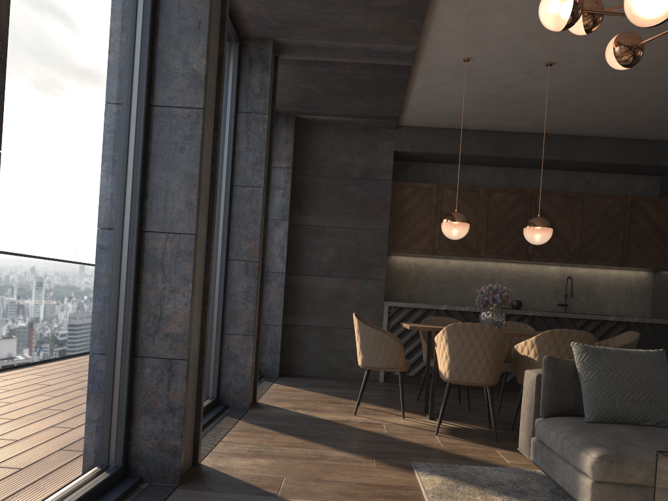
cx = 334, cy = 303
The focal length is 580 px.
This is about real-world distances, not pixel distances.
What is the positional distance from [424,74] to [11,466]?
4708 mm

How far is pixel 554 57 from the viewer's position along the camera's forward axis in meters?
4.77

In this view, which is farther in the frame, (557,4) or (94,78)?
(557,4)

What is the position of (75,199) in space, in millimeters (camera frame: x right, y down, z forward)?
(-973, -389, 2168)

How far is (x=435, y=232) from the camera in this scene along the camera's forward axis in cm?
699

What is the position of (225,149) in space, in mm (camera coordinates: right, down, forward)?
(-854, -1213, 4529)

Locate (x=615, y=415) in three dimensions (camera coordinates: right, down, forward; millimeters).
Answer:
(1468, 587, 3004)

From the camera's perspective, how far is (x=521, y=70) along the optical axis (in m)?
5.08

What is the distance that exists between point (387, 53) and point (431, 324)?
7.69 feet

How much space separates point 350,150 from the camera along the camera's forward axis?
22.6 ft

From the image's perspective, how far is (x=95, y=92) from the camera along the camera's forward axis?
2.27 m

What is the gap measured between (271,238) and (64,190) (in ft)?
14.8

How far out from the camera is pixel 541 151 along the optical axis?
22.4 ft

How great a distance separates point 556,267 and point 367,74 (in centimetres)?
363

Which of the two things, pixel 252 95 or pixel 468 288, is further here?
pixel 468 288

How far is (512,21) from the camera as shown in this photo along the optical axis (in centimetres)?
423

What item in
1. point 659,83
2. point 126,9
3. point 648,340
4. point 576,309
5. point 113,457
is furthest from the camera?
point 576,309

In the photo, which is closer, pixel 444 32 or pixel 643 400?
pixel 643 400

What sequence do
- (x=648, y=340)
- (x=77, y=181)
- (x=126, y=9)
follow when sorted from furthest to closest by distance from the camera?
(x=648, y=340) → (x=126, y=9) → (x=77, y=181)

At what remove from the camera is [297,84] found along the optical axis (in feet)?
18.4

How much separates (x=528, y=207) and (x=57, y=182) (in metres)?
5.98

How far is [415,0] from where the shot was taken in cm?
392

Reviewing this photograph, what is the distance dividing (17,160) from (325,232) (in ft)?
17.0
